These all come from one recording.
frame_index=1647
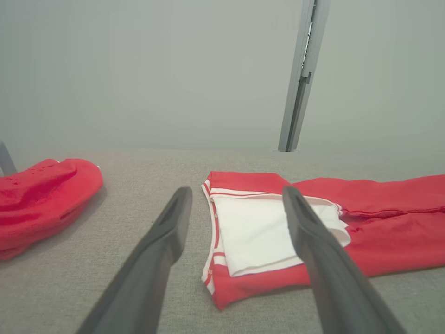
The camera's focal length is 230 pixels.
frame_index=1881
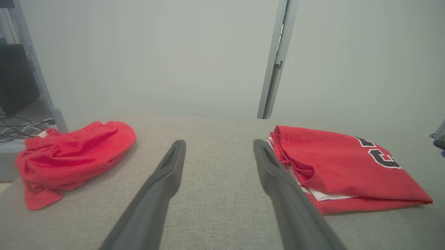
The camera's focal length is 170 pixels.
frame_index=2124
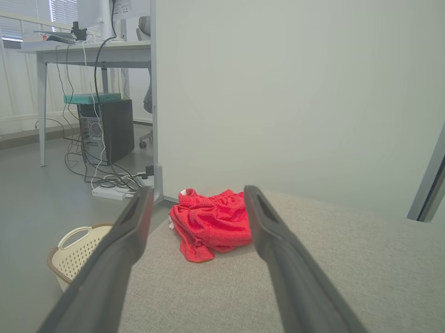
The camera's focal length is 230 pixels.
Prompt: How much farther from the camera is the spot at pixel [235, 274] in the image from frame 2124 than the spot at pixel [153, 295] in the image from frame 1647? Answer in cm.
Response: 22.4 cm.

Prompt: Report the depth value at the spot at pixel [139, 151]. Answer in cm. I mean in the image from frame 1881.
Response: About 30.5 cm.

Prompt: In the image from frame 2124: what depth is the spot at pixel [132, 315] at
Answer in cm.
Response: About 23.4 cm.

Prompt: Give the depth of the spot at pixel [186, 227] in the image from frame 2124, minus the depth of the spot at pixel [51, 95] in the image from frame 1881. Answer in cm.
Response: -38.8 cm.

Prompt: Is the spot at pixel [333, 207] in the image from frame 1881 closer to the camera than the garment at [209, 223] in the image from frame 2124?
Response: Yes.

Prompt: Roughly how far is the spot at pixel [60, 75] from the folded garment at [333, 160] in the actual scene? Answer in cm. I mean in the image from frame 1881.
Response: About 98.7 cm.

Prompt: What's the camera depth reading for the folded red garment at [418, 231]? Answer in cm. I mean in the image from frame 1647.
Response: About 23.4 cm.

